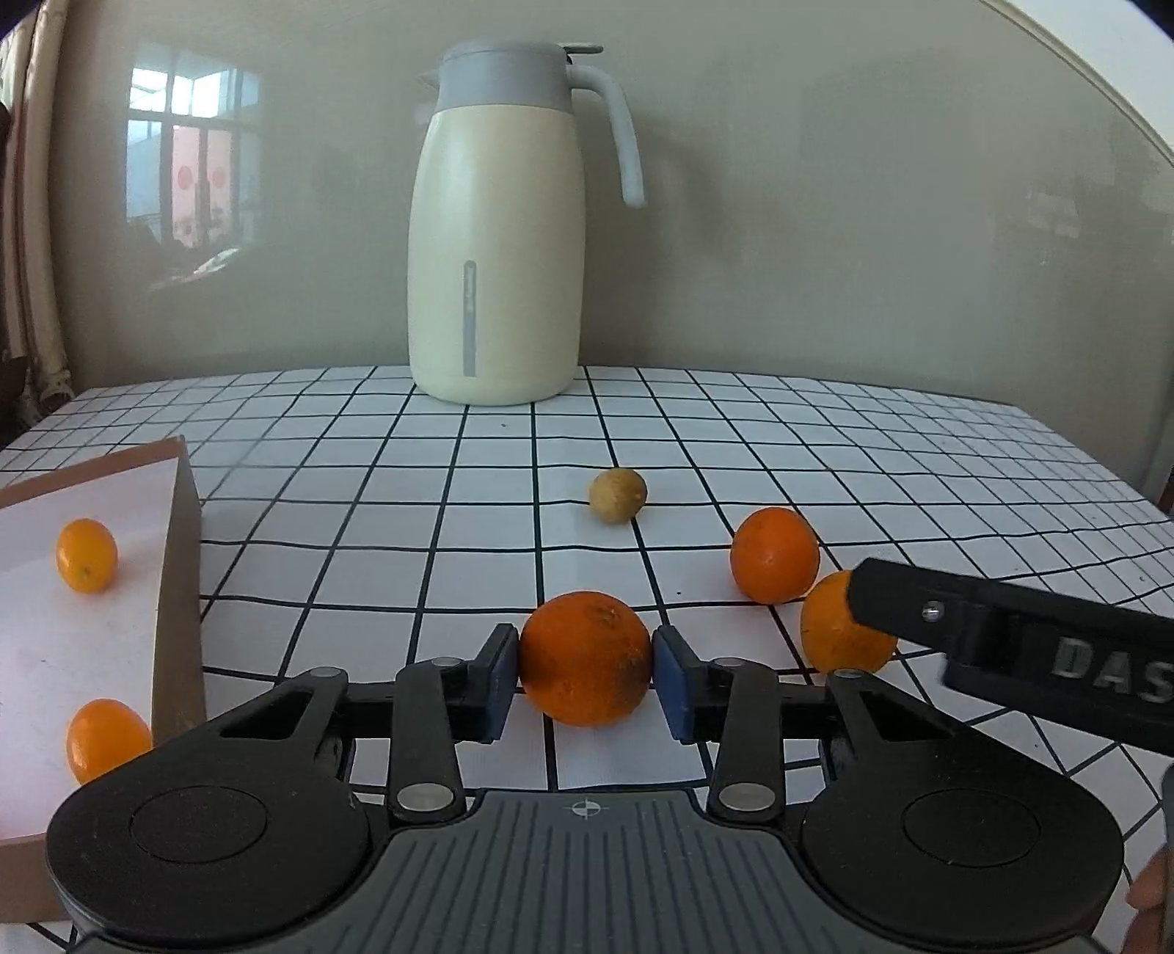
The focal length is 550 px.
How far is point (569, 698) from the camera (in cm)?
13.0
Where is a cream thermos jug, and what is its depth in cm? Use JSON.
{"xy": [499, 216], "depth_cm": 31.5}
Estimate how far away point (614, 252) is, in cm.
45.7
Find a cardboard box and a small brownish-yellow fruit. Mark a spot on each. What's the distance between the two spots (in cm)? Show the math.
Cardboard box: pixel (128, 643), depth ≈ 15.5 cm
Small brownish-yellow fruit: pixel (617, 494), depth ≈ 25.0 cm
Gap across the image ≈ 20.4 cm
Depth gap = 25.0 − 15.5 = 9.5 cm
Straight-line distance = √(gap across the image² + depth gap²) = √(20.4² + 9.5²) = 22.5 cm
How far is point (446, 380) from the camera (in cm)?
36.9
